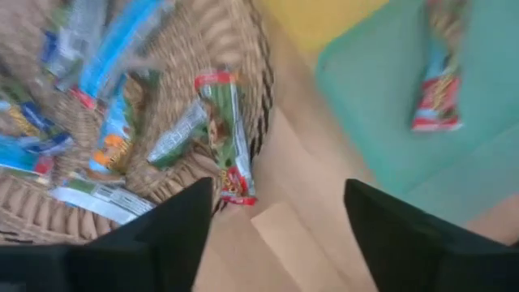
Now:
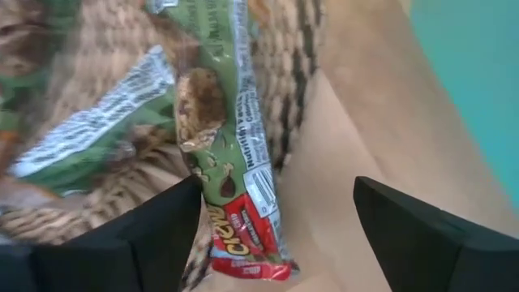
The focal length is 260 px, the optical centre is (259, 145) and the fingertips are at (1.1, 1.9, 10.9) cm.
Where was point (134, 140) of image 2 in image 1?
[192, 143]
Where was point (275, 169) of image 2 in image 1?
[255, 153]
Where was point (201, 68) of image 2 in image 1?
[219, 116]
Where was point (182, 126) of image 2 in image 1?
[211, 138]
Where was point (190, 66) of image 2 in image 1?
[215, 115]
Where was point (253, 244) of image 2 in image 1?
[239, 188]
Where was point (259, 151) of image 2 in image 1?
[242, 148]
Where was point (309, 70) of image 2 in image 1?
[269, 105]
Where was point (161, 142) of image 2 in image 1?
[203, 143]
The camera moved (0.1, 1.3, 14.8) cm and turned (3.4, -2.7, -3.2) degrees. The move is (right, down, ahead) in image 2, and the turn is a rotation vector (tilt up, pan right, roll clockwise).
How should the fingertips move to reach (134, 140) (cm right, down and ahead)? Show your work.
Same point in image 1: (192, 143)
Lens distortion: small
Corrected for the turn = (192, 143) rotated by (-3.4, 2.7, 3.2) degrees = (205, 155)
Disparity in x = 205 - 134 = 71 px
Pixels from centre = 205 - 259 = -54 px
Depth = (focal length × move right - pixels from centre × move ahead) / disparity = (260 × 0.1 - (-54) × 14.8) / 71 = (26 - (-799.2)) / 71 = 825.2 / 71 = 11.6 cm
Right of the camera = (x - centre x) × depth / focal length = (134 - 259) × 11.6 / 260 = -5.6 cm
Down from the camera = (y - centre y) × depth / focal length = (140 - 145) × 11.6 / 260 = -0.2 cm
From the fingertips = (right, down, depth) - fingertips = (-5.6, -0.2, 11.6) - (1.1, 1.9, 10.9) = (-6.7, -2.1, 0.7) cm
If I closed now, would that point be between the fingertips? no
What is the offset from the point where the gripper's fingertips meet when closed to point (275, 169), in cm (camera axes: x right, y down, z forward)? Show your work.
Same point in image 1: (255, 153)
Lens distortion: small
Corrected for the turn = (255, 153) rotated by (-3.4, 2.7, 3.2) degrees = (266, 169)
Disparity in x = 266 - 275 = -9 px, too small to triangulate
Depth by eye ≈ 13.2 cm
Right of the camera = (x - centre x) × depth / focal length = (275 - 259) × 13.2 / 260 = 0.8 cm
Down from the camera = (y - centre y) × depth / focal length = (169 - 145) × 13.2 / 260 = 1.2 cm
From the fingertips = (right, down, depth) - fingertips = (0.8, 1.2, 13.2) - (1.1, 1.9, 10.9) = (-0.3, -0.7, 2.3) cm
If I closed now, would that point be between the fingertips? no
